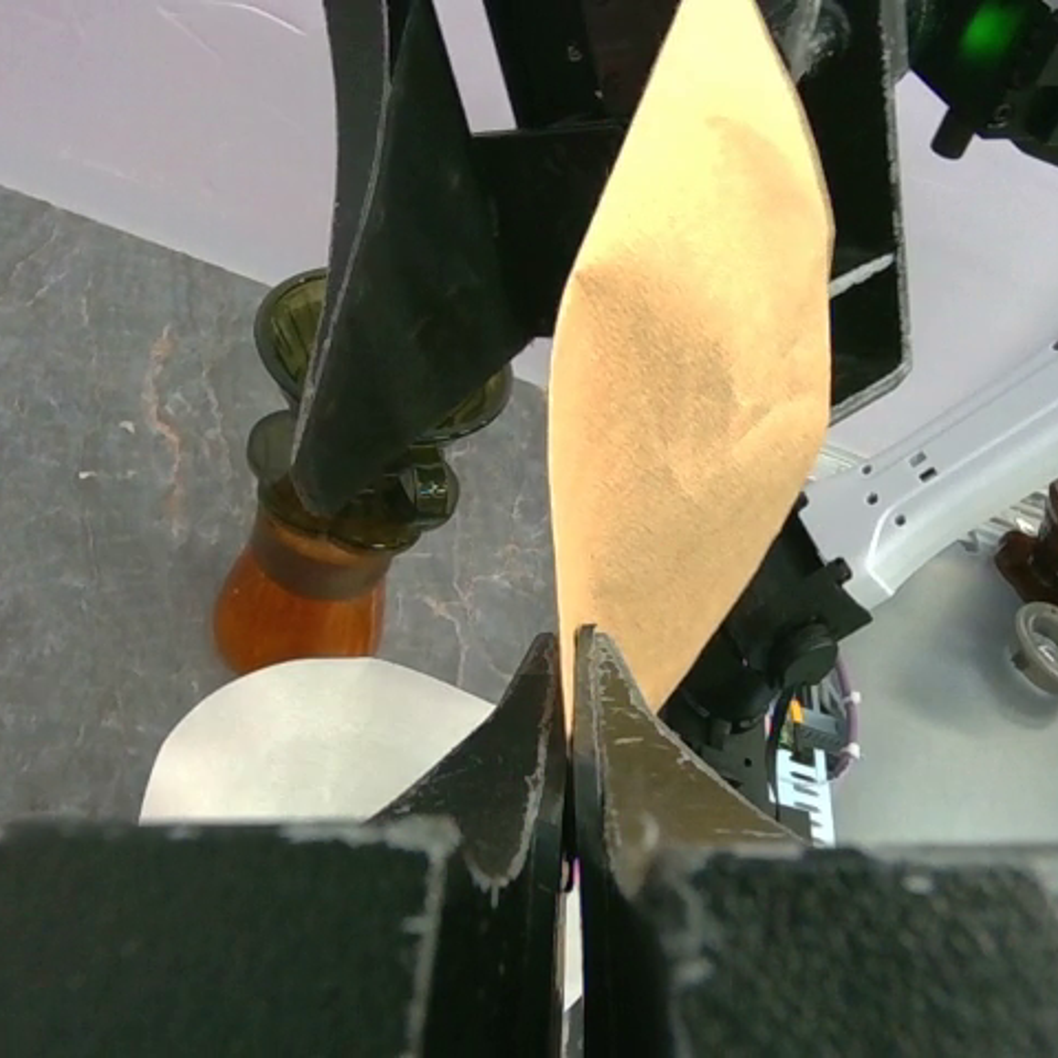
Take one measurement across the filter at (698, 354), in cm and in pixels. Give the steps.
Actual size ≈ 4.4 cm
Edge pixels: (554, 352), (830, 356)
Size in pixels = √((830 − 554)² + (356 − 352)²) = 276 px
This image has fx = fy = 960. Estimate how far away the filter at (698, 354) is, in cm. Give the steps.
Distance from the camera = focal length × actual size / size in pixels = 960 × 4.4 / 276 = 15.3 cm
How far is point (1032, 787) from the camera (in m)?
0.67
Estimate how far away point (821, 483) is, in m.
0.52
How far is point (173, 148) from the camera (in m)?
0.70
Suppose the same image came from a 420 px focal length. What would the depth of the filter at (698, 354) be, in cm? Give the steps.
Distance from the camera = focal length × actual size / size in pixels = 420 × 4.4 / 276 = 6.7 cm
